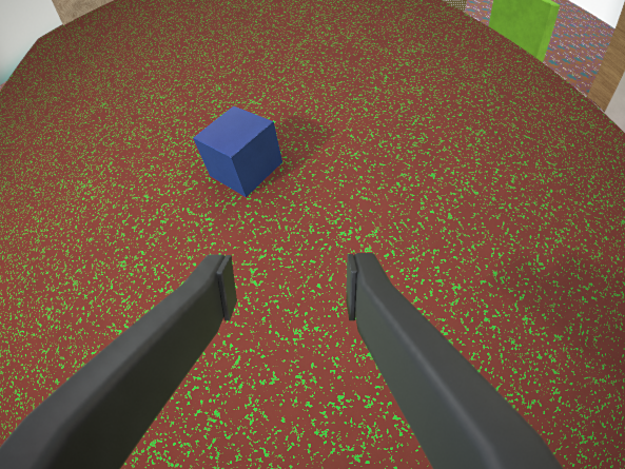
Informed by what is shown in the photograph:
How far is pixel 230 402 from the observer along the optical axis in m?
0.228

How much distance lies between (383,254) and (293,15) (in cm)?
54.5

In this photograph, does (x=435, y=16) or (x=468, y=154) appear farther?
(x=435, y=16)

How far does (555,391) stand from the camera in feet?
0.662

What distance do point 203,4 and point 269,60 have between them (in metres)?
0.430

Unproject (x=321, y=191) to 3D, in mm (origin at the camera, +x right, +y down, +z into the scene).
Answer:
(9, -41, 327)

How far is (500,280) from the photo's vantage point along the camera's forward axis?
0.259 m

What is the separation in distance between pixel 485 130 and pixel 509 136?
0.102ft

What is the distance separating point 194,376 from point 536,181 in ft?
1.227

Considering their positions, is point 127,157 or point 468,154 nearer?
point 468,154

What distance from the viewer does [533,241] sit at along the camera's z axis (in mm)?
274

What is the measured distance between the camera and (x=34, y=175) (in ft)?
1.338

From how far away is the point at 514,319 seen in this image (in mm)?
239

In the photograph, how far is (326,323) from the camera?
0.257 metres

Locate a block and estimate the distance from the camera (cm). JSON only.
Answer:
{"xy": [239, 150], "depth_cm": 29.0}

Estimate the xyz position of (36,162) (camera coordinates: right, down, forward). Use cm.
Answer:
(-44.3, -11.5, 42.5)

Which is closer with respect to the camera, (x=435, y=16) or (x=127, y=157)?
(x=127, y=157)

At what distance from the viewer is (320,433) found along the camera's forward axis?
212 millimetres
